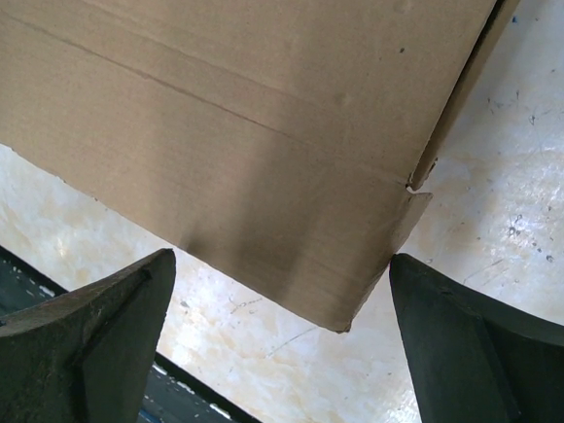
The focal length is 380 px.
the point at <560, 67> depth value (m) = 0.16
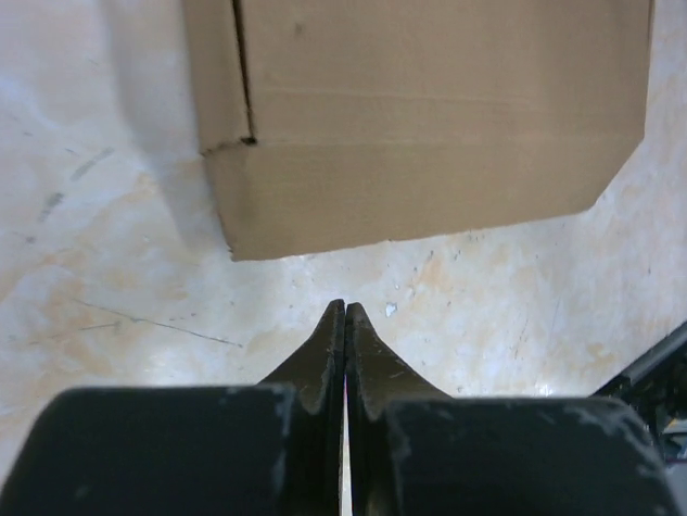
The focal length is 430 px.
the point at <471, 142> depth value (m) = 0.19
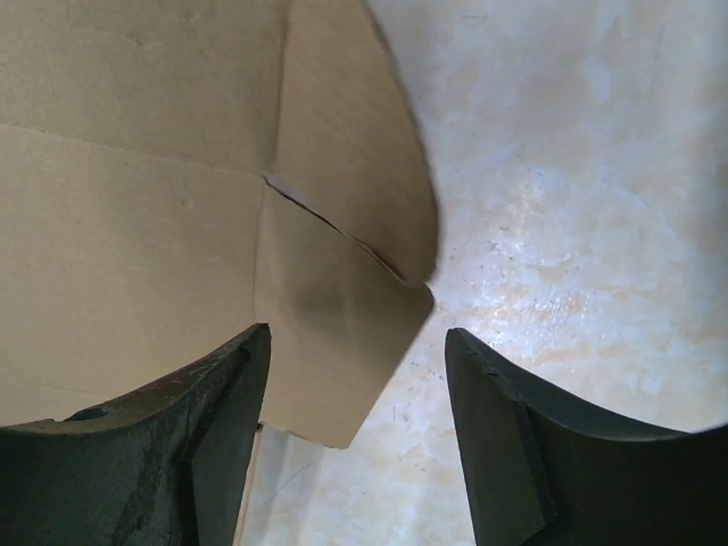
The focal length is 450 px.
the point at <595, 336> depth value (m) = 0.28
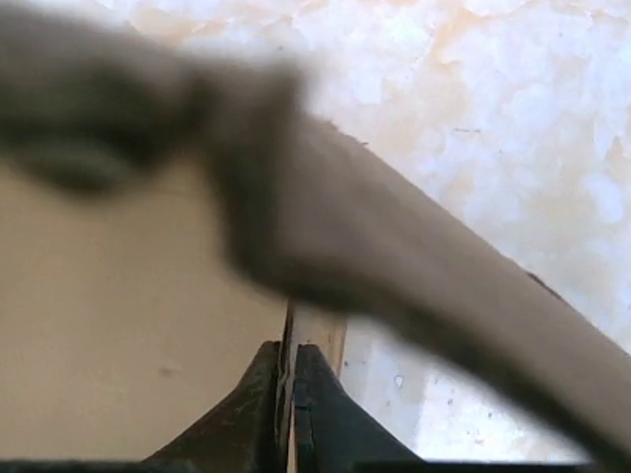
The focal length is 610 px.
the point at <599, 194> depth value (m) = 0.30
